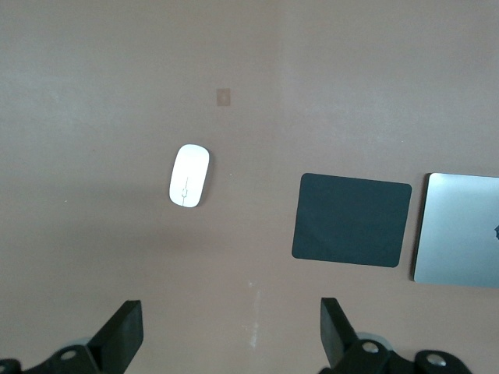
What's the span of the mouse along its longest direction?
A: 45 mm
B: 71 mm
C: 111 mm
C: 111 mm

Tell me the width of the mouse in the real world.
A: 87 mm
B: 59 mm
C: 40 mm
B: 59 mm

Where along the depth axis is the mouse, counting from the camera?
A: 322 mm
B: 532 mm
B: 532 mm

